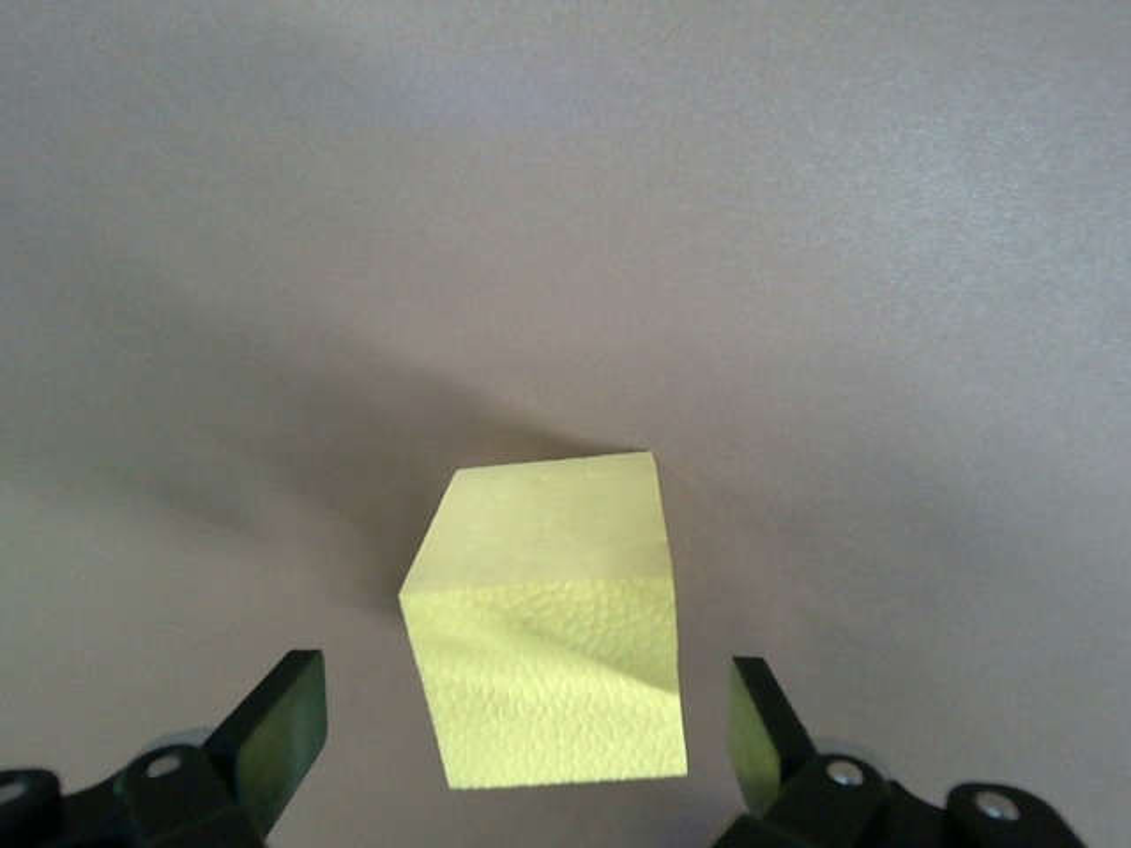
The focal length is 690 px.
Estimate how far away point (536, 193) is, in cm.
17.5
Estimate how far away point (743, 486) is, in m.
0.204
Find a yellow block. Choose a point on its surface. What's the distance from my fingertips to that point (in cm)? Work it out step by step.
Where the fingertips would meet: at (528, 690), depth: about 16.4 cm
Yellow block: at (539, 596), depth: about 14.6 cm
Ahead = object depth - fingertip depth = 14.6 - 16.4 = -1.8 cm
Right of the fingertips: about 0.4 cm
Down from the fingertips: about -2.7 cm
Distance = sqrt(ahead^2 + right^2 + down^2) = sqrt((-1.8)^2 + 0.4^2 + (-2.7)^2) = 3.3 cm
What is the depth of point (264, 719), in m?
0.121
